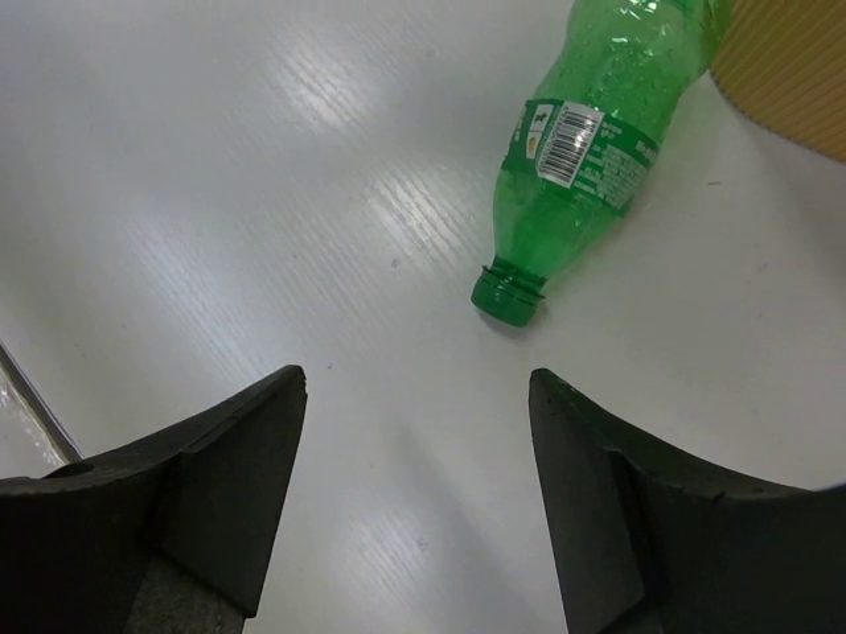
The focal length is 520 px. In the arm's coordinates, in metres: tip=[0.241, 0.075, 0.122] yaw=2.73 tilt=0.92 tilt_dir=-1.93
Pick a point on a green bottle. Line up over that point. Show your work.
Green bottle: at (588, 135)
Going straight down, the gripper lands at: (440, 362)
Gap right in the image ≈ 0.060 m
Gap up in the image ≈ 0.088 m
Image right, in the arm's axes = (cos(yaw), sin(yaw)) = (cos(2.73), sin(2.73)) = (-0.916, 0.400)
Image up, in the arm's axes = (-sin(yaw), cos(yaw)) = (-0.400, -0.916)
Move = gap right * image right + gap up * image up = 0.060 * (-0.916, 0.400) + 0.088 * (-0.400, -0.916) = (-0.090, -0.057) m
Target = tip + move = (0.241, 0.075) + (-0.090, -0.057) = (0.151, 0.018) m
Length of the move = sqrt((-0.090)^2 + (-0.057)^2) = 0.107 m
Lined up to begin with (within 0.02 m)? 0.107 >= 0.02, so no
